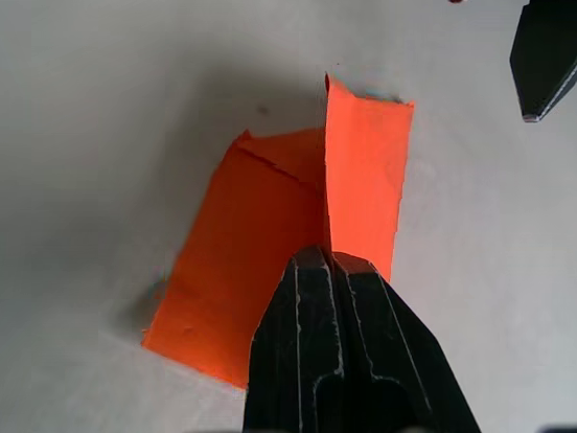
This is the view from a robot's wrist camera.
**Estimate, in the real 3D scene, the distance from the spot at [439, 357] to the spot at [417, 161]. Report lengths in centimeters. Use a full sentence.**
The distance of the spot at [439, 357] from the spot at [417, 161] is about 14.0 cm.

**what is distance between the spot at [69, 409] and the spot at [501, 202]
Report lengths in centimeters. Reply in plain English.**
Straight-line distance, the spot at [69, 409] to the spot at [501, 202]: 21.8 cm.

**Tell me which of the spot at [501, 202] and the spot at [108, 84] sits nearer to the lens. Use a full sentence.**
Comparing the spot at [501, 202] and the spot at [108, 84], the smaller distance from the camera belongs to the spot at [108, 84].

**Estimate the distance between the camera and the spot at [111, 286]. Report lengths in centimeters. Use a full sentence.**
Measured from the camera, the spot at [111, 286] is 10.3 cm away.

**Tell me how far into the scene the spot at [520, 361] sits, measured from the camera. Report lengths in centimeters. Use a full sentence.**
Along the camera's viewing axis, the spot at [520, 361] is 18.4 cm out.

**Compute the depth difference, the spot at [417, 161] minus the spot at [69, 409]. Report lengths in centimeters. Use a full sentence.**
The range offset of the spot at [417, 161] beyond the spot at [69, 409] is 9.9 cm.

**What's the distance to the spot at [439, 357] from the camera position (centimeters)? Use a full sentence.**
From the look of it, the spot at [439, 357] is 6.3 cm from the camera.

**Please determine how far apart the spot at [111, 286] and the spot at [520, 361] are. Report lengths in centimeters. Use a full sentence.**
The distance separating the spot at [111, 286] and the spot at [520, 361] is roughly 17.9 cm.

